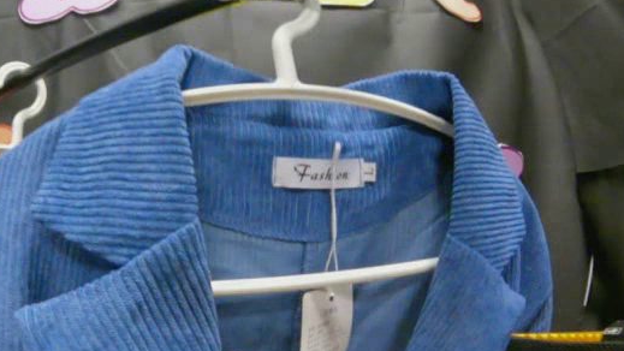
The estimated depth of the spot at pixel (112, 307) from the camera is 3.8 inches.
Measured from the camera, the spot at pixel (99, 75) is 20.2 inches away.
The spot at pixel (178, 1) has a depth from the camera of 6.7 inches.
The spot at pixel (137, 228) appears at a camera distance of 4.0 inches.
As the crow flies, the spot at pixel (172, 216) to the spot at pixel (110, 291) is 1.3 inches.
